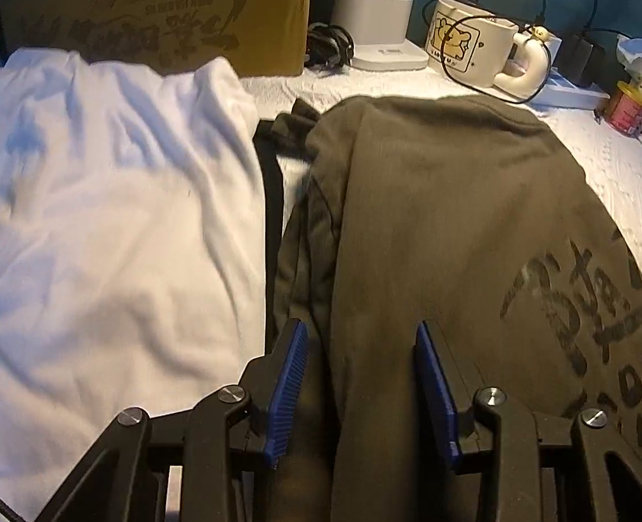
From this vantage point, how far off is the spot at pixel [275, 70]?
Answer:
about 26.4 centimetres
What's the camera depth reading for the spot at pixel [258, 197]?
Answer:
about 16.9 centimetres
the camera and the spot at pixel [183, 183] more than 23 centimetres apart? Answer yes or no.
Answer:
no
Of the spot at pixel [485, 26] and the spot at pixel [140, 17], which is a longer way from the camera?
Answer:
the spot at pixel [485, 26]
